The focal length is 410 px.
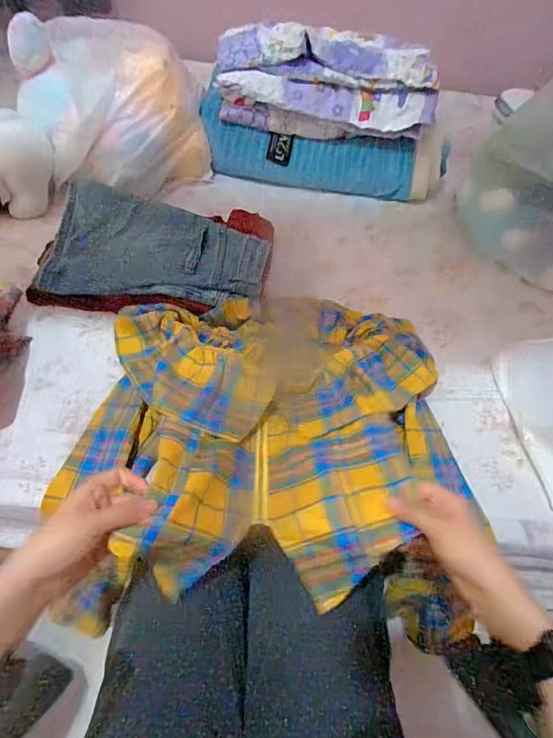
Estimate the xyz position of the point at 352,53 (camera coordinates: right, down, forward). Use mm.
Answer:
(143, -591, 776)

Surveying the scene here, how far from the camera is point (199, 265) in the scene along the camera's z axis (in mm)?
666

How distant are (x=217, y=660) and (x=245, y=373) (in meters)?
0.315

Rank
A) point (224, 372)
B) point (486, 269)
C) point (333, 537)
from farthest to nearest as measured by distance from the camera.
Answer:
point (486, 269) > point (224, 372) > point (333, 537)

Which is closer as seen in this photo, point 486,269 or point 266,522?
point 266,522

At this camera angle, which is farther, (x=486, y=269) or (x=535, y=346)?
(x=486, y=269)

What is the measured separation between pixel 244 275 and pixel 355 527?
421 millimetres

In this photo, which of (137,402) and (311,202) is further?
(311,202)

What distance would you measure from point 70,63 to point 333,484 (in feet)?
2.661

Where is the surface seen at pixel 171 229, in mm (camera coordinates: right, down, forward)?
(-179, -238, 705)

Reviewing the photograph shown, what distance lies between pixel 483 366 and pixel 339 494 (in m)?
0.372

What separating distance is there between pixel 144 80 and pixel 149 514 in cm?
74.3

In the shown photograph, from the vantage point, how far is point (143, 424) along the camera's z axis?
530 millimetres

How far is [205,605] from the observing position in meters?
0.438

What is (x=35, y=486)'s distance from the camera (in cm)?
48.3

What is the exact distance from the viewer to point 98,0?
1.183 m

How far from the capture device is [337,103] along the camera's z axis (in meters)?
0.803

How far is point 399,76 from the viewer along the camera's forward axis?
779mm

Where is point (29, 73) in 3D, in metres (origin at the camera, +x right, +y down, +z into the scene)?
(-0.451, -0.539, 0.756)

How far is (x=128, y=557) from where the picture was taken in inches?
13.77

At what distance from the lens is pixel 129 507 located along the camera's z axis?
37.0cm

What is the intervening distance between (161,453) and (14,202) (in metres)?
0.610

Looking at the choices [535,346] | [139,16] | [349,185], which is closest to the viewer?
[535,346]
